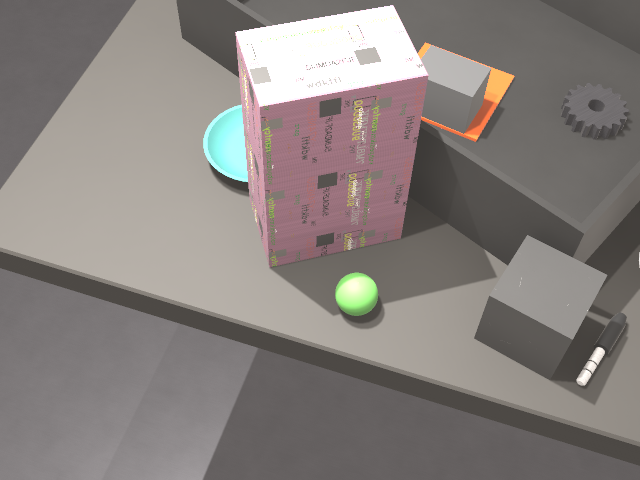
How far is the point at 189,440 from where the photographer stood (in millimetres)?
1449

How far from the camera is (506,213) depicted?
1.775 feet

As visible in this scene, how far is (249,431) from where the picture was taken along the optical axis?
1.460 metres

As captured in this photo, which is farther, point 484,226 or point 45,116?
point 45,116

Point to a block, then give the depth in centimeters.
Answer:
(538,306), 49.3 centimeters

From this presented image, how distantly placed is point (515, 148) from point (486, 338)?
17.5 cm

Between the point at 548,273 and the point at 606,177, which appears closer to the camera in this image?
the point at 548,273

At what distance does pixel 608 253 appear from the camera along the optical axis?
0.583m

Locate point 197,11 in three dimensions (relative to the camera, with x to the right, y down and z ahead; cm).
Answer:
(-9.9, -18.4, 66.0)

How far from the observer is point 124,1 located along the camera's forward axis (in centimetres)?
213.1

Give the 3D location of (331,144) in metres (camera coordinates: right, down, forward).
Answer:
(0.007, -0.056, 0.483)

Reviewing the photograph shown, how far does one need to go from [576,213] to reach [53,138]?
0.401 meters

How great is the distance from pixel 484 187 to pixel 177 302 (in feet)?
0.720

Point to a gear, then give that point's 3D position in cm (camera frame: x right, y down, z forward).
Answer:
(594,111), at (21.6, -10.1, 64.3)

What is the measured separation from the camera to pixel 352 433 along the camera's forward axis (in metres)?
1.462

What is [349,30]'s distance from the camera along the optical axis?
18.77 inches

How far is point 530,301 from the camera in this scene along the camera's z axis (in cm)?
49.5

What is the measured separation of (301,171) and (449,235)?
0.146 meters

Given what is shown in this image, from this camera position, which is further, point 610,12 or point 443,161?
point 610,12
